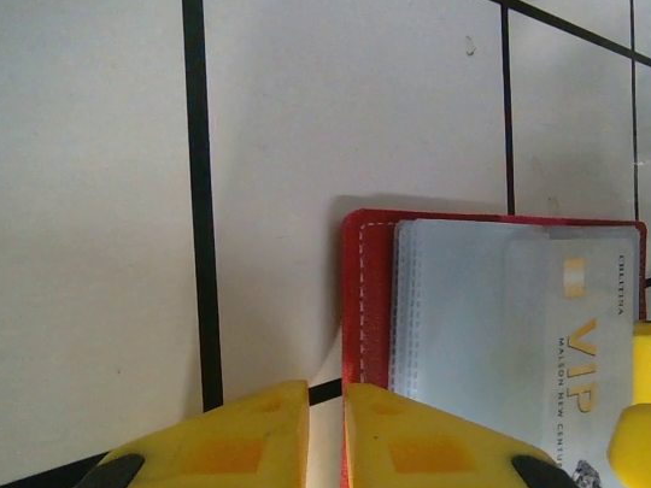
(1) which of point (625, 442) and point (546, 406) does the camera see from farther away
Return JSON.
Solution: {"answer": "point (546, 406)"}
(2) Measure how far point (625, 442) and point (386, 84) are from each other. (in cm) Return JSON.
Solution: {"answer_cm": 9.3}
(3) What's the as-the-crow-flies distance from point (644, 125) to point (377, 350) in cm? Return JSON.
Solution: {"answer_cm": 18.8}
(4) What distance is point (386, 84) from the camera at in cm? Return JSON.
Solution: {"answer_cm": 11.1}
(5) Tell me: point (471, 201) or point (62, 219), which is nearer the camera? Return JSON.
Solution: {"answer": "point (62, 219)"}
(6) Camera-to-point (644, 125) range in cm? Return JSON.
Solution: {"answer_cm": 21.1}
(7) Point (62, 219) to point (546, 406), how far in cm? Return JSON.
Solution: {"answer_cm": 12.1}
